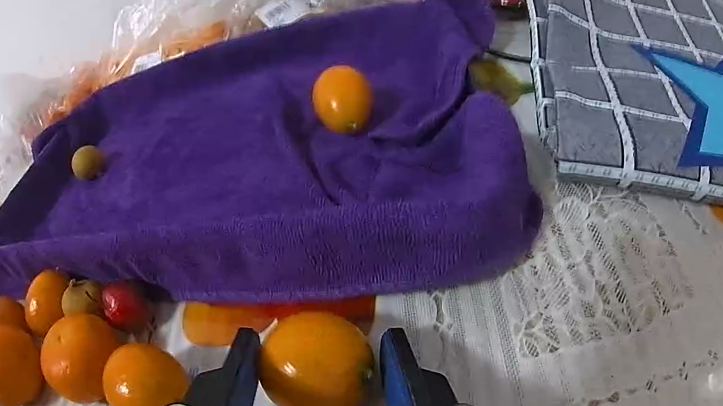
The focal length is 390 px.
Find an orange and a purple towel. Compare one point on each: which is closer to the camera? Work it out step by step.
Orange: pixel (315, 365), depth ≈ 10.2 cm
Purple towel: pixel (227, 195), depth ≈ 20.0 cm
Compare the depths: 10.2 < 20.0
Closer: orange
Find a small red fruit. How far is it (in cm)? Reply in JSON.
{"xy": [124, 305], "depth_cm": 15.2}
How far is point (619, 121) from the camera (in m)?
0.130
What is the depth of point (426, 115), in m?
0.176
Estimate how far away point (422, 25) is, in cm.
22.7
